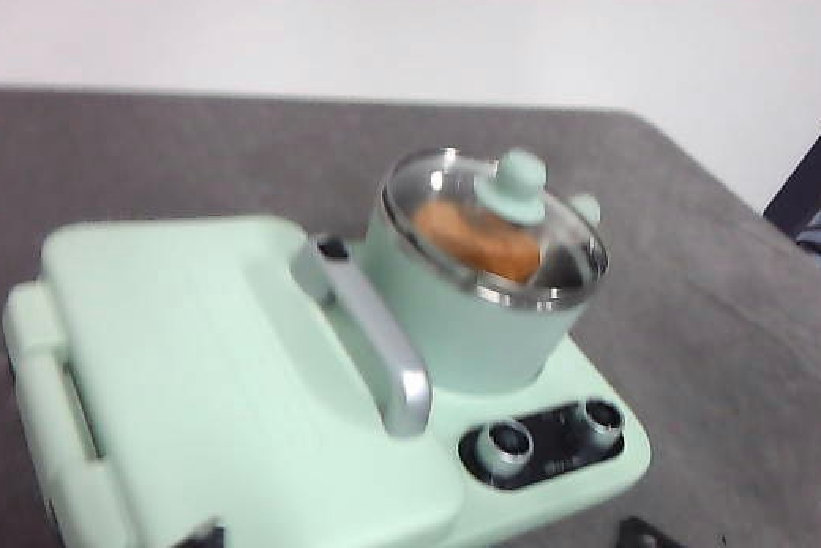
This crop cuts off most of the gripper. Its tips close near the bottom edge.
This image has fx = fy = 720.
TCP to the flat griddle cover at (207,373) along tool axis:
0.245 m
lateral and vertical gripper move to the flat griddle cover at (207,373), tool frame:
0.113 m left and 0.061 m down
